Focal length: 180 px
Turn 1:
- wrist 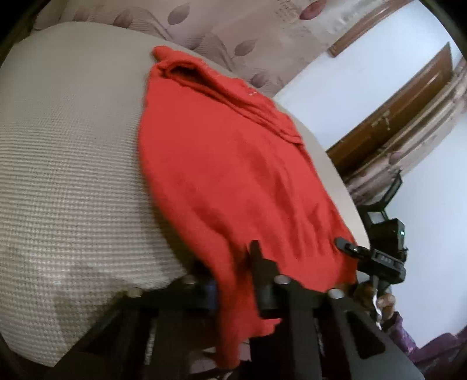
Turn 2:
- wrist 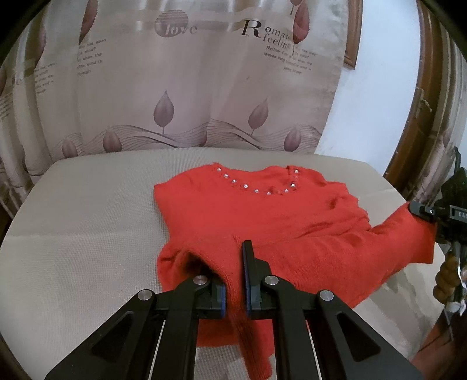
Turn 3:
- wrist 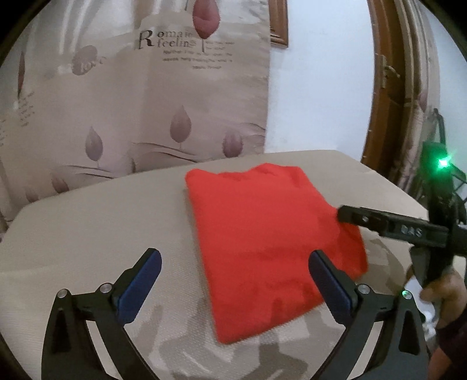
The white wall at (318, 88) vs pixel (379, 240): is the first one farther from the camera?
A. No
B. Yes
B
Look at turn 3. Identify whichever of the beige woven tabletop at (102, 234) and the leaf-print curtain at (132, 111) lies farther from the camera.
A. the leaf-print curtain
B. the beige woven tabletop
A
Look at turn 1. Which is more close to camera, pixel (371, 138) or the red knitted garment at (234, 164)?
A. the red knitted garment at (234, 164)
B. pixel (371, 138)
A
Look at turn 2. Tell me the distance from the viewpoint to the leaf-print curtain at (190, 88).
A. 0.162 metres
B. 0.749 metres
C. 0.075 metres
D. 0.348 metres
D
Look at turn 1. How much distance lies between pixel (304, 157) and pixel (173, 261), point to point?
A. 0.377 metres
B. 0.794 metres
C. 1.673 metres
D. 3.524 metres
A
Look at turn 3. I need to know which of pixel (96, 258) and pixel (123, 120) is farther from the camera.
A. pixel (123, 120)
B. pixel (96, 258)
A
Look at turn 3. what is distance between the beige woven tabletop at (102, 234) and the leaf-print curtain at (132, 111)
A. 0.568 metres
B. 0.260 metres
B
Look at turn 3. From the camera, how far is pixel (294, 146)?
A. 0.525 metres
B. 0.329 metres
A
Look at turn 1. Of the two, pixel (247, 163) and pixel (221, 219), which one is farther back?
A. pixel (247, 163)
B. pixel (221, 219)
A
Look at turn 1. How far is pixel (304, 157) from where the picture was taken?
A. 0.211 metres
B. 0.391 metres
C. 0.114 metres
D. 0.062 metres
B
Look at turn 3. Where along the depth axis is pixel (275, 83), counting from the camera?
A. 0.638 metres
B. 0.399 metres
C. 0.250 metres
B
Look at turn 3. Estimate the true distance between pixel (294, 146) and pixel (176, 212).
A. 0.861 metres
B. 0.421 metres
B
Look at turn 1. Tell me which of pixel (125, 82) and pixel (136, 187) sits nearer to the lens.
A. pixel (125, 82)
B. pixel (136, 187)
B
